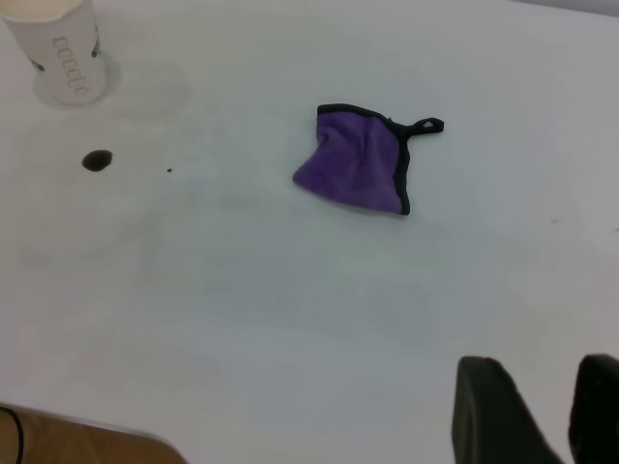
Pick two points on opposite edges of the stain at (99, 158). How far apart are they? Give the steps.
Actual span ≈ 2.8 cm
Edges: (84, 167), (111, 153)
Apparent span = √((111 - 84)² + (167 - 153)²) = 30 px
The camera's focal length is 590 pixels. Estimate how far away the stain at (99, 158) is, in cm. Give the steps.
Depth = focal length × actual span / apparent span = 590 × 2.8 / 30 = 55.1 cm
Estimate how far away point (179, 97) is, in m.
0.622
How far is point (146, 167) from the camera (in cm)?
57.5
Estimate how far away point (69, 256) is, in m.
0.523
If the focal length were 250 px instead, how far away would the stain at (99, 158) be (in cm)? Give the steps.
Depth = focal length × actual span / apparent span = 250 × 2.8 / 30 = 23.3 cm
